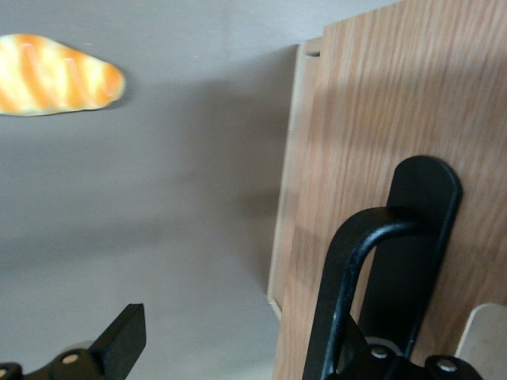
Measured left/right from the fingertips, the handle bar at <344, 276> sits 4.6 cm right.
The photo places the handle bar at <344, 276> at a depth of 12.0 cm.
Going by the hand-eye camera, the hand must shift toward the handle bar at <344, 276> up.
